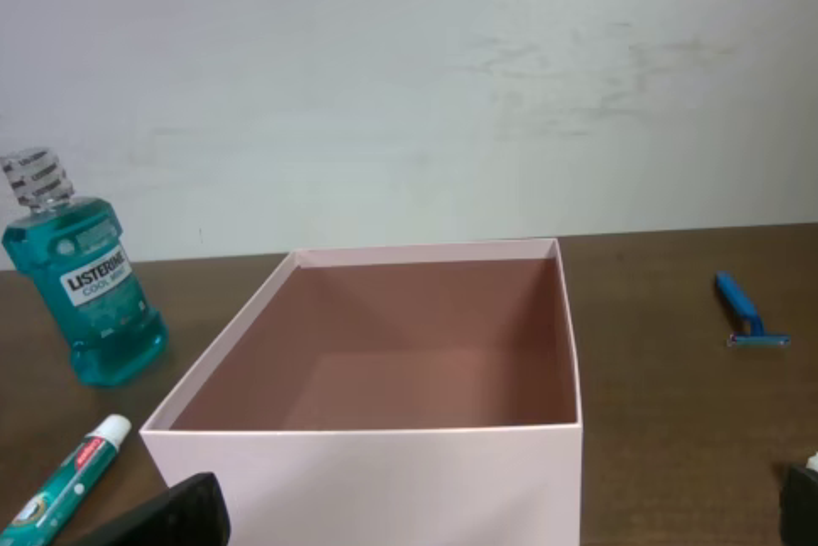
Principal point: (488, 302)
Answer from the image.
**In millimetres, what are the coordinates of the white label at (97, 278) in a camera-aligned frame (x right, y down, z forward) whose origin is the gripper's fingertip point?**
(-289, -53, 307)

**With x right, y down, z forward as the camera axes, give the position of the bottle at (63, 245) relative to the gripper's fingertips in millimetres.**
(-299, -75, 287)

